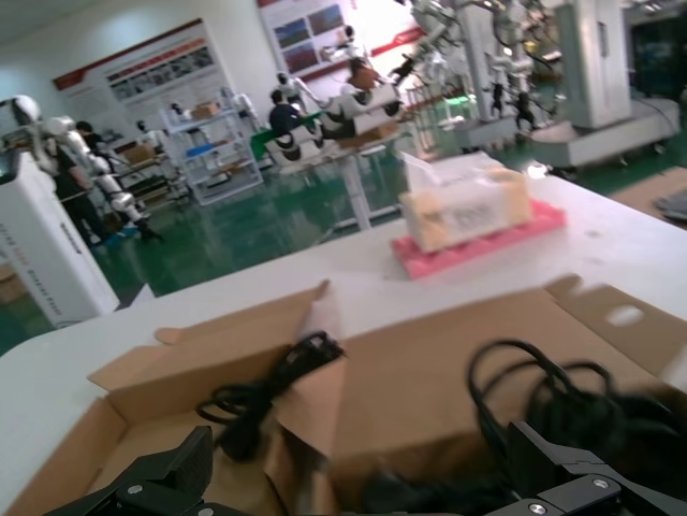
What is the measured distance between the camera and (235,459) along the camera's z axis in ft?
1.222

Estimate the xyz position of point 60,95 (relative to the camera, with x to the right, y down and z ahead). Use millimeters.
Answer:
(-3466, -2004, 5064)

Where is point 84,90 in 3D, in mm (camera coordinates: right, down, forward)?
(-3185, -2060, 5075)

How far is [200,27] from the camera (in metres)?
5.026

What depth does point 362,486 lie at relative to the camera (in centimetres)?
29.5

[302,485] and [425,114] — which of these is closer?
[302,485]

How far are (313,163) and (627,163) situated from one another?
72.31 inches

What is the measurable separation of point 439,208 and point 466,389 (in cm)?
28.5

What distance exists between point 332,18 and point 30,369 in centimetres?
539.5

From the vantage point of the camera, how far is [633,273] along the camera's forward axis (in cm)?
45.9

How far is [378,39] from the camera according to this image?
16.982 ft

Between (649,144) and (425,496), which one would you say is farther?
(649,144)

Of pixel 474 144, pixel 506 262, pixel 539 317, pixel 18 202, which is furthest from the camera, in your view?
pixel 474 144

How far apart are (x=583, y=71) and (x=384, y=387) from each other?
2.508m

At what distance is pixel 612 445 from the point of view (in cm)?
23.3

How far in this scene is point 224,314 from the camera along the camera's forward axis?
28.48 inches

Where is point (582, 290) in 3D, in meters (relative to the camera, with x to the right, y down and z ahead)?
(0.242, 0.032, 0.427)

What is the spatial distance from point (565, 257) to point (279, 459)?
420 millimetres

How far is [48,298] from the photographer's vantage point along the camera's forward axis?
2139mm

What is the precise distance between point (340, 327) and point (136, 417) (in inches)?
10.53

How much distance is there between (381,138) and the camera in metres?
1.849

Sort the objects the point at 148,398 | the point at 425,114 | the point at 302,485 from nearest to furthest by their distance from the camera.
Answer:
the point at 302,485 < the point at 148,398 < the point at 425,114

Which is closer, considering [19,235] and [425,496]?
[425,496]
